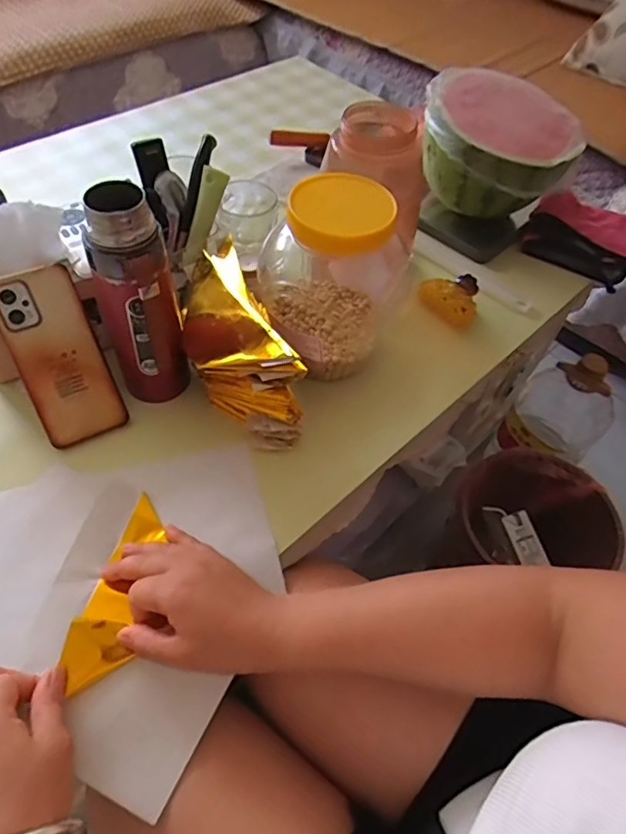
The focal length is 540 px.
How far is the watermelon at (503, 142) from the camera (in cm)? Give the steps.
Endpoints: (422, 142), (585, 142)
Real span: about 21.4 cm
Span in the image = 585 - 422 = 163 px
Distance from the camera = focal length * real span / span in the image = 540 * 21.4 / 163 = 70.9 cm
